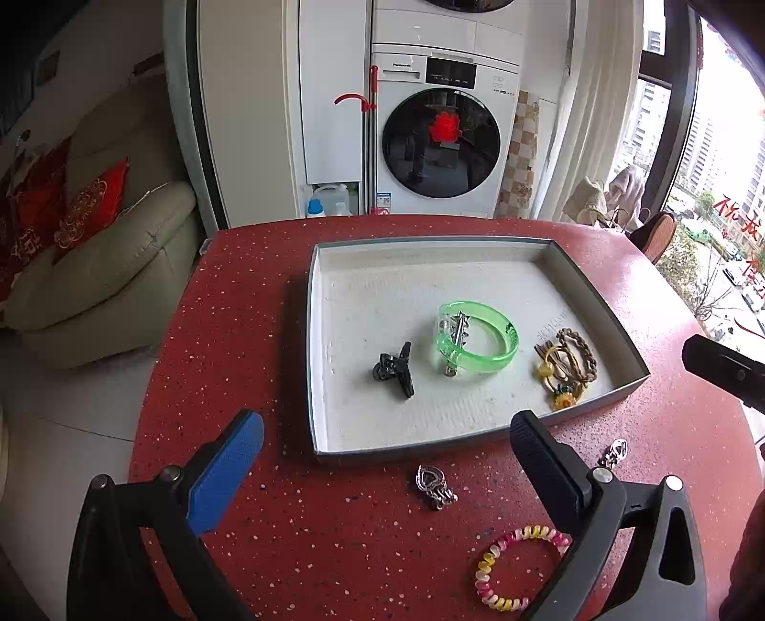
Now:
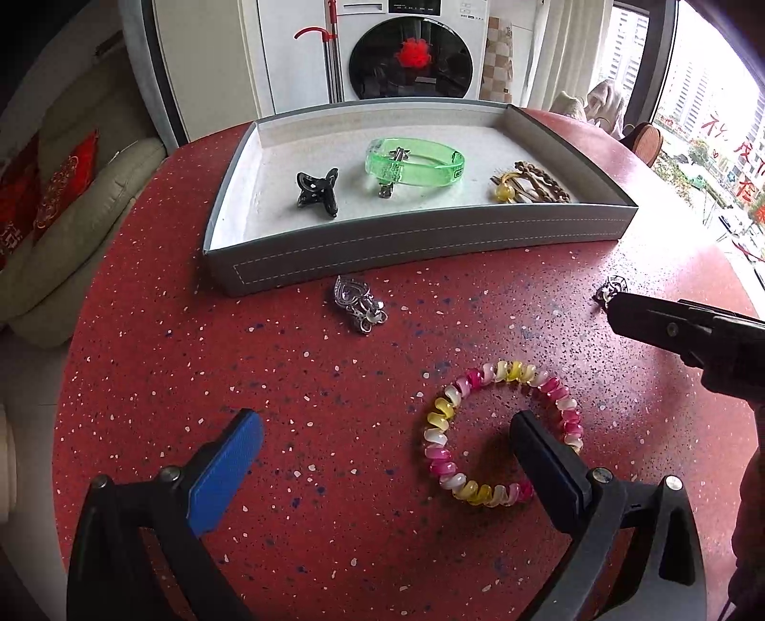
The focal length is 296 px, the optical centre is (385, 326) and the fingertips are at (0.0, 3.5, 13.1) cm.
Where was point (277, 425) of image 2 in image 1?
[376, 571]
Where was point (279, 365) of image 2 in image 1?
[375, 530]
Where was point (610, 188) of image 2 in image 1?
[631, 354]
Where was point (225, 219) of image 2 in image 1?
[316, 399]
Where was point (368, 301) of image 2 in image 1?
[443, 488]
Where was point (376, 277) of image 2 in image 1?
[445, 461]
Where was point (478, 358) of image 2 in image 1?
[512, 523]
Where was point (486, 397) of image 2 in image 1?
[517, 550]
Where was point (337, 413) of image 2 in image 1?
[419, 564]
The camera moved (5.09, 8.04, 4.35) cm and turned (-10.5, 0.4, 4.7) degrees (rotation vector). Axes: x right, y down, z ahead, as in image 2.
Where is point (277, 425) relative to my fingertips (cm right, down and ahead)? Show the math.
Match in image 1: (376, 571)
Lens distortion: too large to triangulate
Depth by eye ≈ 11.6 cm
Right of the camera ≈ -4.7 cm
Down from the camera ≈ 4.2 cm
Offset = (right, down, depth) − fingertips = (-4.7, 4.2, 11.6) − (0.0, 3.5, 13.1) = (-4.7, 0.7, -1.5) cm
Is that point where the fingertips would close? maybe
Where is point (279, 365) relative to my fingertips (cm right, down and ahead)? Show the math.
Match in image 1: (375, 530)
Lens distortion: large, but it has little effect on this depth
Corrected for the turn = (375, 530) rotated by (10.5, -0.4, -4.7) degrees = (387, 458)
Disparity in x = 387 − 279 = 108 px
Pixels from centre = 387 − 385 = 2 px
Depth = (focal length × move right − pixels from centre × move ahead) / disparity = (296 × 5.09 − 2 × 4.35) / 108 = (1506.64 − 8.7) / 108 = 1497.94 / 108 = 13.9 cm
Right of the camera ≈ -5.2 cm
Down from the camera ≈ 1.9 cm
Offset = (right, down, depth) − fingertips = (-5.2, 1.9, 13.9) − (0.0, 3.5, 13.1) = (-5.2, -1.6, 0.8) cm
Is that point where the fingertips would close? no
